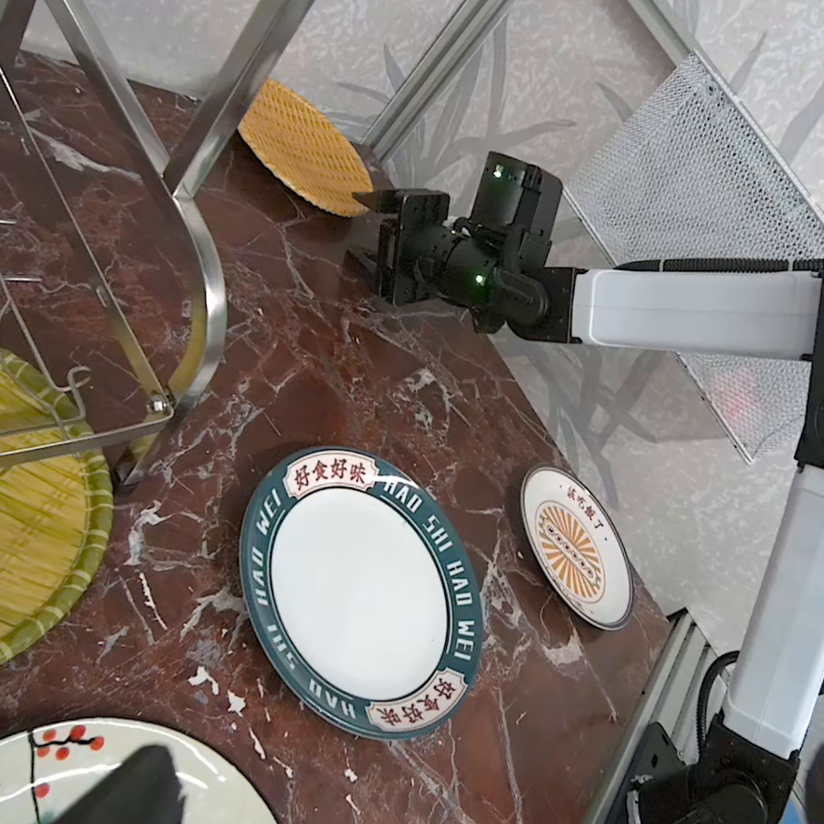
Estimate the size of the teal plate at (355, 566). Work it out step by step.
Physical size ≈ 19.8 cm
Opposite edges: (284, 460), (439, 725)
Size in the image = √((439 − 284)² + (725 − 460)²) = 307 px
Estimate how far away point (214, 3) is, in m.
0.601
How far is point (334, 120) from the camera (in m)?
0.825
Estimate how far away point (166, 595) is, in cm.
35.6
